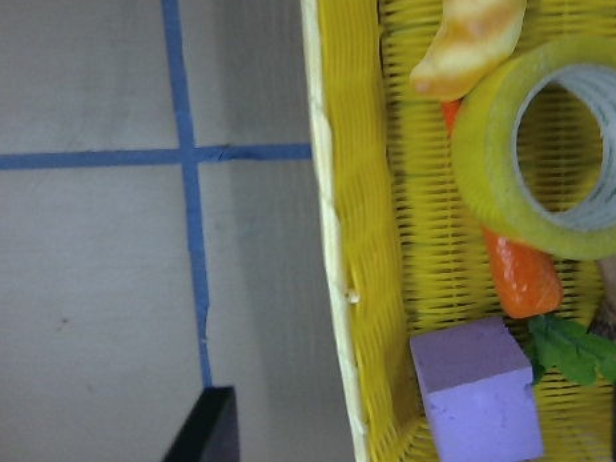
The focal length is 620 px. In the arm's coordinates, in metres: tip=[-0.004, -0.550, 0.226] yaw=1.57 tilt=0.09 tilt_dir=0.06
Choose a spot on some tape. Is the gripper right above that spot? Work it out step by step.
Tape: pixel (614, 80)
Where the gripper would land: (395, 201)
Offset right in the image ~ 0.110 m
Offset up in the image ~ 0.072 m
Image right, in the arm's axes = (cos(yaw), sin(yaw)) = (cos(1.57), sin(1.57)) = (0.001, 1.000)
Image up, in the arm's axes = (-sin(yaw), cos(yaw)) = (-1.000, 0.001)
Move = offset right * image right + offset up * image up = 0.110 * (0.001, 1.000) + 0.072 * (-1.000, 0.001) = (-0.072, 0.110) m
Target = tip + move = (-0.004, -0.550) + (-0.072, 0.110) = (-0.076, -0.440) m
Length of the move = sqrt((-0.072)**2 + 0.110**2) = 0.131 m
Lined up (within 0.02 m)? 0.131 >= 0.02, so no
